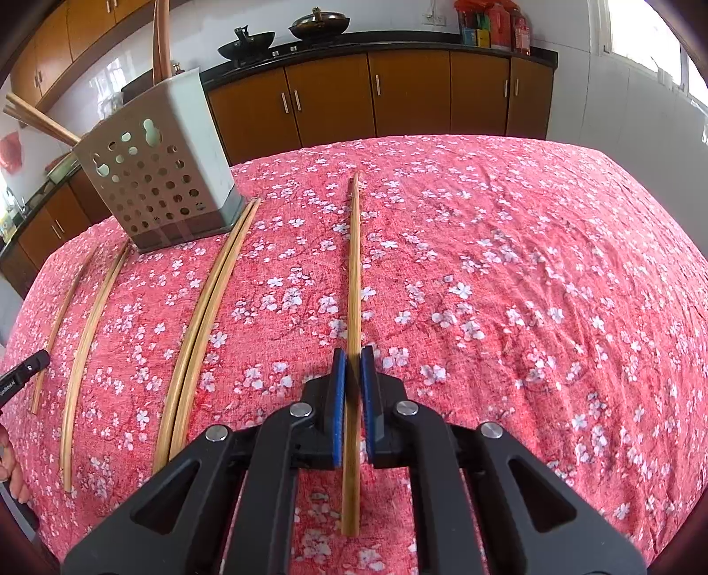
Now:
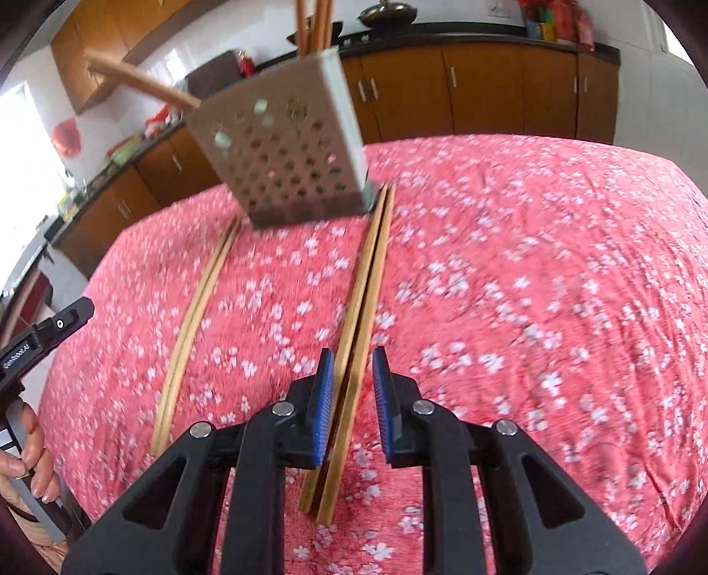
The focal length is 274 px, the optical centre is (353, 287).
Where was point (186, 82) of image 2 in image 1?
[122, 95]
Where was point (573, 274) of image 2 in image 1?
[436, 278]
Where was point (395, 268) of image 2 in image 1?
[237, 285]
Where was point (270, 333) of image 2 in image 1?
[133, 354]
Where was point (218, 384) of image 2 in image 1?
[99, 401]
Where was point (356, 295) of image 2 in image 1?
[196, 315]
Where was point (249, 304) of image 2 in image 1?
[123, 327]
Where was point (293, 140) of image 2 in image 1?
[154, 166]
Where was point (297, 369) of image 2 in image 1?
[148, 387]
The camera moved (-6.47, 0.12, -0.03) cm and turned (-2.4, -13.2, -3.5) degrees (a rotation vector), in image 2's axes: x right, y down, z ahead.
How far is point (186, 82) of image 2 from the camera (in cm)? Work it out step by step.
In image 1: (122, 95)
Lens distortion: too large to triangulate
Estimated depth ≈ 122.3 cm
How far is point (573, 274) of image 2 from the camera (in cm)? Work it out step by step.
In image 1: (436, 278)
Lens distortion: too large to triangulate
Estimated depth ≈ 14.1 cm
